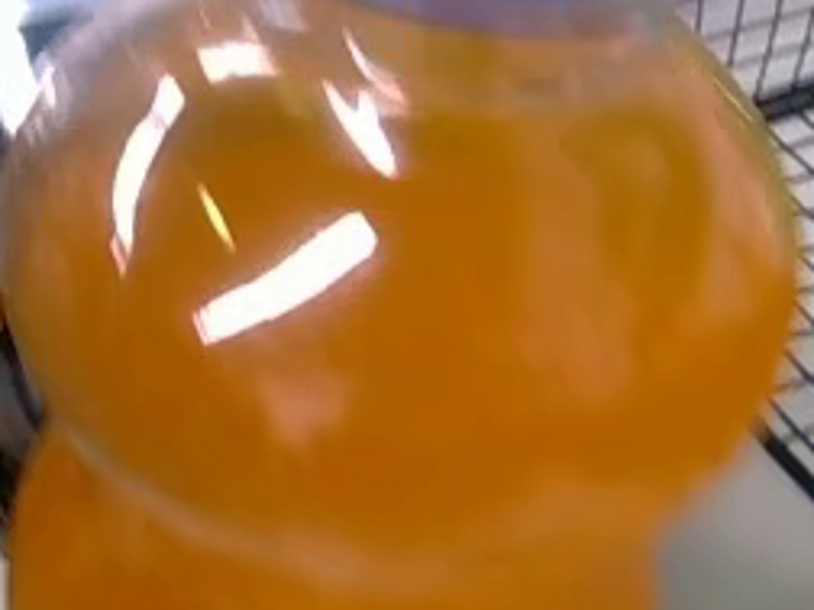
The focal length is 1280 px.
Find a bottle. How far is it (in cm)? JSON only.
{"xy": [398, 240], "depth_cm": 7.3}
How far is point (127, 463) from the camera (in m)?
0.09
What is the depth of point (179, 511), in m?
0.09
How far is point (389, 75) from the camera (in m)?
0.07
